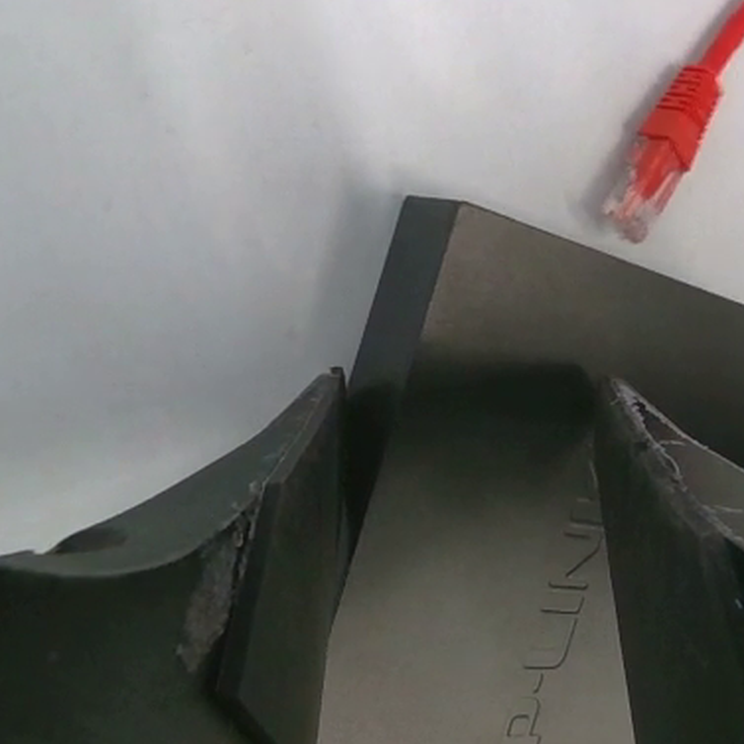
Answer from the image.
The red plug at column 668, row 143 — real length? Roughly is fine. Reply in plain English.
=> That's around 4 cm.
